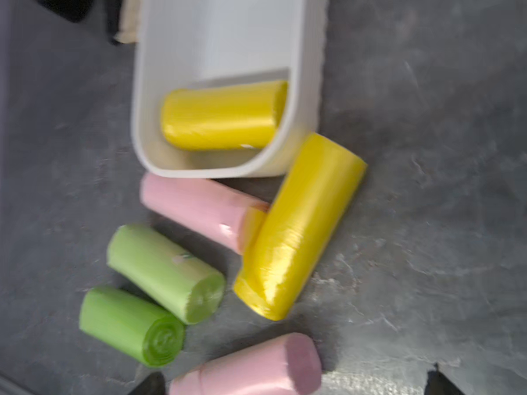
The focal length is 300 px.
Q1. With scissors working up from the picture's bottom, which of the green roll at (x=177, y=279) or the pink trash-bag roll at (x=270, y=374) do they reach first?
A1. The pink trash-bag roll.

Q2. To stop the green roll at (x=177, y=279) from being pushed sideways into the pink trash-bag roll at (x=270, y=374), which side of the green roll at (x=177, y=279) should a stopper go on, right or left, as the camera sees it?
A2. Right.

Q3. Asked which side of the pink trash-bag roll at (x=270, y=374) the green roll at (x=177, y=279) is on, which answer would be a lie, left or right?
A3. Right.

